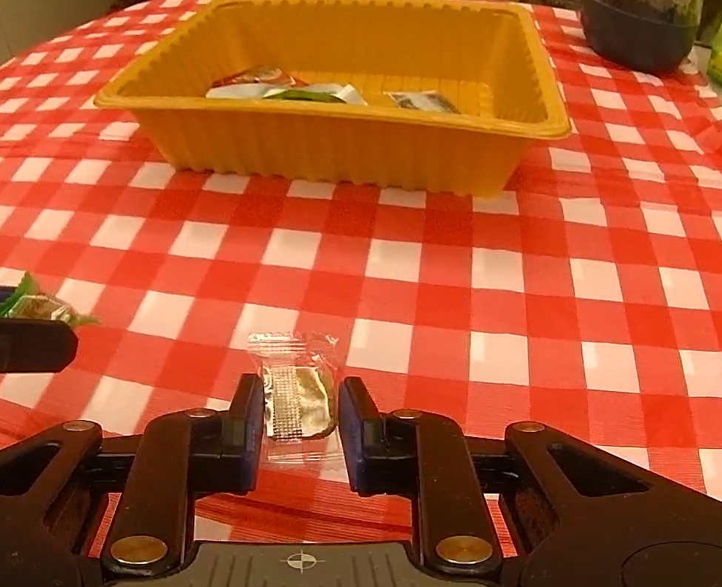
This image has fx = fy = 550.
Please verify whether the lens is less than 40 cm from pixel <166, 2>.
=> nope
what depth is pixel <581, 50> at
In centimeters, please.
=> 49.5 cm
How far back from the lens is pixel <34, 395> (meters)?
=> 0.232 m
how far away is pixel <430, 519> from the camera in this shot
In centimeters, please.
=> 6.7 cm
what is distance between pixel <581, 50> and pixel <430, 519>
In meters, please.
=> 0.552 m
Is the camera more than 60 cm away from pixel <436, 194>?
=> nope
